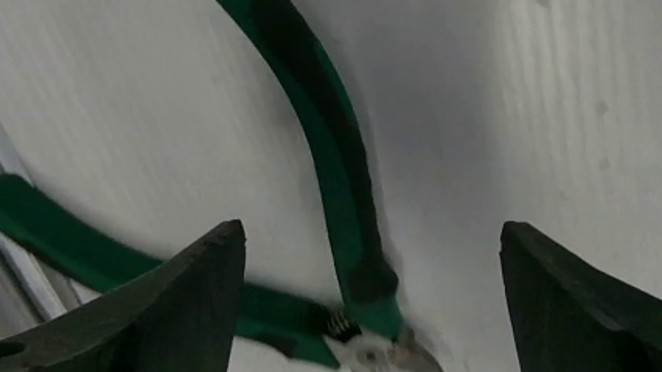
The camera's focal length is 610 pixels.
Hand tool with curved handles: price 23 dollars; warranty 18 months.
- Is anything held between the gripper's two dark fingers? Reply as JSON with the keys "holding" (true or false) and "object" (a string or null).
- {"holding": false, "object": null}
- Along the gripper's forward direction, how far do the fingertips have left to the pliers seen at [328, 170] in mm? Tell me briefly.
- 23 millimetres or so.
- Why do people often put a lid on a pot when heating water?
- It helps the water boil faster.
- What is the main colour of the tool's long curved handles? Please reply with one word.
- Green
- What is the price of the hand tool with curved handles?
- 23 dollars
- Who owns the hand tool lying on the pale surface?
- The photo can't tell.
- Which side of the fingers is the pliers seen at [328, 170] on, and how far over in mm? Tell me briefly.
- About 11 millimetres to the left, I think.
